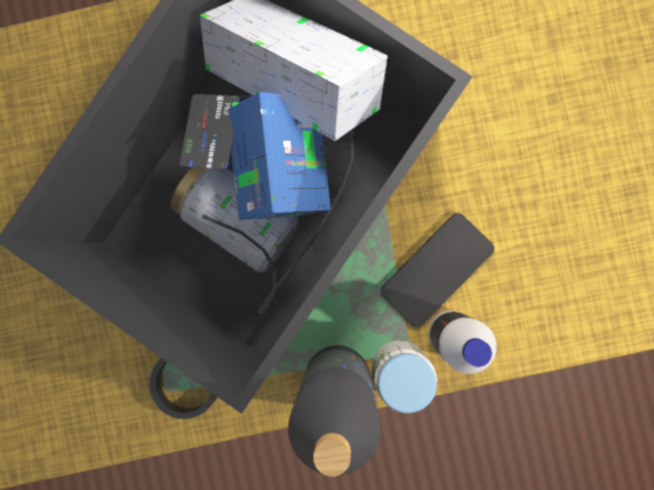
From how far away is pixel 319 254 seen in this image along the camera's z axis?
2.556 feet

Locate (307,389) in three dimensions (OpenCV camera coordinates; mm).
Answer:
(-19, 140, 556)

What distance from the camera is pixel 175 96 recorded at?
0.708 meters

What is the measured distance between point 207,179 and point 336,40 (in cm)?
23.2

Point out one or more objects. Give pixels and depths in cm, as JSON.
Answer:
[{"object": "box", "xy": [276, 161], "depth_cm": 58.8}, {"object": "bottle", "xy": [462, 341], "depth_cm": 64.1}]

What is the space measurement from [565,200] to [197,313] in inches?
20.28

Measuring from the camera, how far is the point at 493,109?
0.780 meters

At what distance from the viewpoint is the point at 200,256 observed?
30.88 inches

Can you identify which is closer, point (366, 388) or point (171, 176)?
point (366, 388)

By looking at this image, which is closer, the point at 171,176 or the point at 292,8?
the point at 292,8

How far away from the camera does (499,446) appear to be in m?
1.659

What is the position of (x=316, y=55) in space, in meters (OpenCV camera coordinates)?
(-0.011, -0.187, 0.568)

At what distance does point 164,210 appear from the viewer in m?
0.787

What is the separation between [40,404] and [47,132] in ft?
1.240

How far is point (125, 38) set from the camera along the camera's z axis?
0.799 meters

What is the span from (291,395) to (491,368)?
272 mm

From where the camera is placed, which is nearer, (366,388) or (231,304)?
(366,388)

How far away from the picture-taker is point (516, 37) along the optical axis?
0.781m
